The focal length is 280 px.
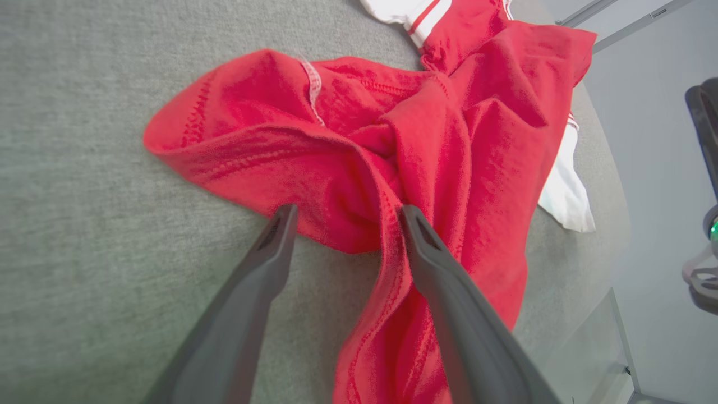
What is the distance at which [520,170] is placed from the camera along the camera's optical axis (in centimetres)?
13.7

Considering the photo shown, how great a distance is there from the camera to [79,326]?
0.265ft

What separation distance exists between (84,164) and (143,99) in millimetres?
30

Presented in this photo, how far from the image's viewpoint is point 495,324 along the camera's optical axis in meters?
0.061

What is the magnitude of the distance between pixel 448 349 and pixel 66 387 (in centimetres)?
11.2

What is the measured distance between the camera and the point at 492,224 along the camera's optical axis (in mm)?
133

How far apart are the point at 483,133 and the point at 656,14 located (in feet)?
4.219

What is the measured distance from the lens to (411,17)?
18.1 centimetres

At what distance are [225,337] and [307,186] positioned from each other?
0.065 metres

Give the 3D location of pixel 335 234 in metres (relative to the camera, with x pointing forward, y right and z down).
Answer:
(0.121, -0.010, 0.018)

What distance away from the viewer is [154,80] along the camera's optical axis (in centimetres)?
10.3

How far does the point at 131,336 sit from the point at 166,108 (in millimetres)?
79

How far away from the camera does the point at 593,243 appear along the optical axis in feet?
0.915

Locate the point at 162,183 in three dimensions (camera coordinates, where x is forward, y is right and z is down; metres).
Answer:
(0.098, -0.070, -0.004)

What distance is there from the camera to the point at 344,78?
12.8cm

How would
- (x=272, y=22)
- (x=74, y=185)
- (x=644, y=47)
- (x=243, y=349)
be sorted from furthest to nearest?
1. (x=644, y=47)
2. (x=272, y=22)
3. (x=74, y=185)
4. (x=243, y=349)

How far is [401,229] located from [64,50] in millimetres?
137

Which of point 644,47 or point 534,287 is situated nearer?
point 534,287

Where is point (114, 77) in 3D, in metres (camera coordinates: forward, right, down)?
(0.096, -0.088, -0.043)

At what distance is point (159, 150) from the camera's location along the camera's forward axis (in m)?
0.095

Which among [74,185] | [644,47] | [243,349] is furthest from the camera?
[644,47]

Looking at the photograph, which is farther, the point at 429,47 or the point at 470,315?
the point at 429,47

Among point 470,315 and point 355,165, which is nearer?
point 470,315
